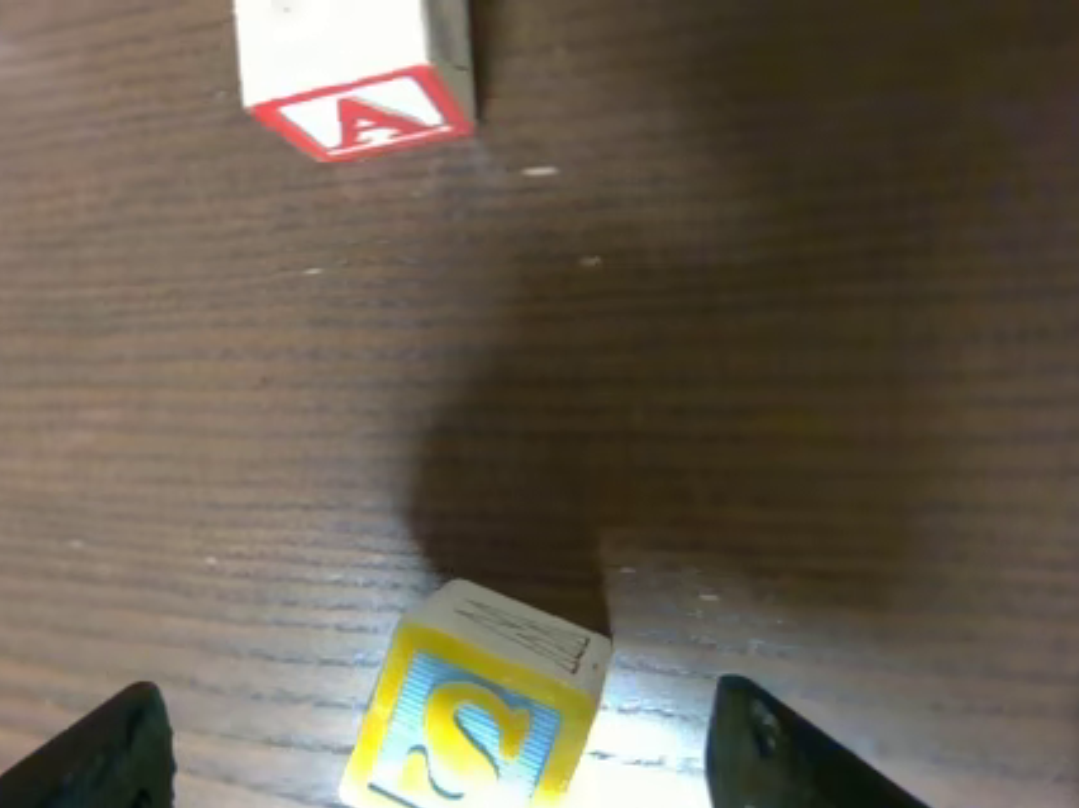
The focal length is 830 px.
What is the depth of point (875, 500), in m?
0.12
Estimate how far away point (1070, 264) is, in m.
0.12
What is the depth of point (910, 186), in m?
0.12
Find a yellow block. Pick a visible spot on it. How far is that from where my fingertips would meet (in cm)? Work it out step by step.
Where the fingertips would meet: pixel (424, 754), depth ≈ 9.5 cm
Yellow block: pixel (472, 735), depth ≈ 11.3 cm
Forward = object depth - fingertip depth = 11.3 - 9.5 = 1.8 cm
Right of the fingertips ≈ 0.7 cm
Down from the fingertips ≈ 0.4 cm
Distance = √(forward² + right² + down²) = √(1.8² + 0.7² + 0.4²) = 2.0 cm
